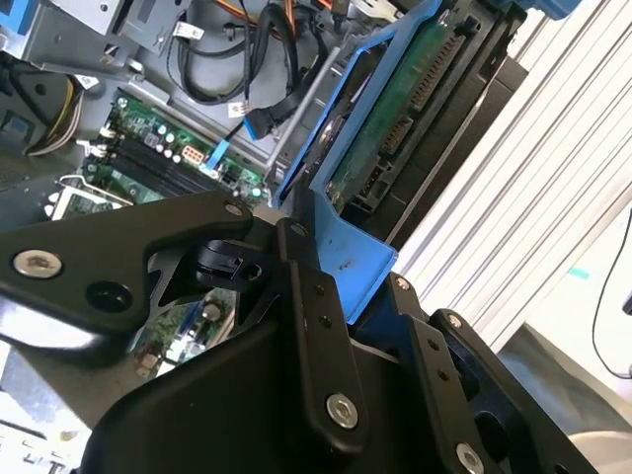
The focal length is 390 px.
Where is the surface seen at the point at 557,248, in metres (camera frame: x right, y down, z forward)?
(0.290, 0.015, 0.463)

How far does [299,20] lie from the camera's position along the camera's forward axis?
0.35m

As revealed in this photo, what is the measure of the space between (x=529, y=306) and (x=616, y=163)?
19.1cm

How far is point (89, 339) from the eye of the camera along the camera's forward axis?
0.06 metres

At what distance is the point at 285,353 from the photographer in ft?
0.25

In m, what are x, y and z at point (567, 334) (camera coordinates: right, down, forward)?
(0.417, 0.162, 0.640)

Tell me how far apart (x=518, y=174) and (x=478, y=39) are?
352 millimetres

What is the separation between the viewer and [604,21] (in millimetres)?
385

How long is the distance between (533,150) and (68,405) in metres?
0.47

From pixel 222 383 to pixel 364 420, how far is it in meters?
0.03

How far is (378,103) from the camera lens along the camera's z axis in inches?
5.49

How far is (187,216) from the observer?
0.316 ft

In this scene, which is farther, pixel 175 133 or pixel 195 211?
pixel 175 133

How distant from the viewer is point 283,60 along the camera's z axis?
1.222 ft

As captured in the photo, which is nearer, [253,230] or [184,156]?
[253,230]

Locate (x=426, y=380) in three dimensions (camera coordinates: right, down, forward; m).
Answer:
(0.023, 0.030, 0.081)

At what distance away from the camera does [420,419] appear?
75 mm

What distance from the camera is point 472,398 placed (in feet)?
0.34

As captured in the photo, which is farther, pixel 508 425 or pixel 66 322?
pixel 508 425

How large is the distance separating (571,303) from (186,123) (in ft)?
2.05

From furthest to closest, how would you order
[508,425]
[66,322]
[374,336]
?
[374,336], [508,425], [66,322]

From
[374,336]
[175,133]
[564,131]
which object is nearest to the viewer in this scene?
[374,336]

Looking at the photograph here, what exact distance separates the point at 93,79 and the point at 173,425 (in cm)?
36.8
